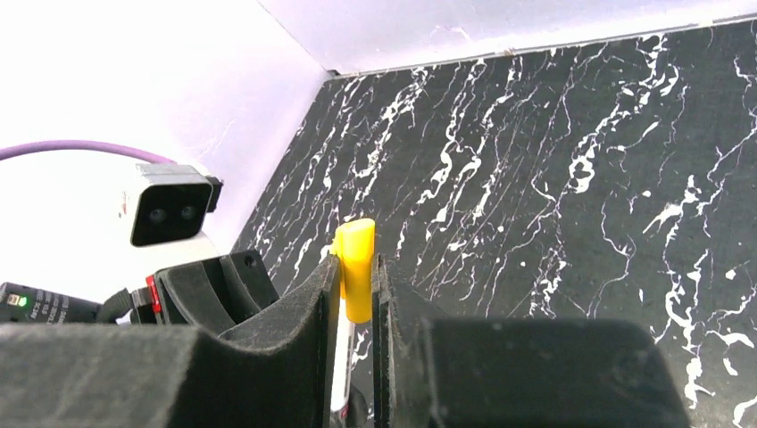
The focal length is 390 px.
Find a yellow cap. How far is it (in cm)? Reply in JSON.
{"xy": [355, 232], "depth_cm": 13.9}
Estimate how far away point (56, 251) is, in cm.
57.7
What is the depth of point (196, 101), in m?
0.679
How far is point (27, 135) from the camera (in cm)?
53.4
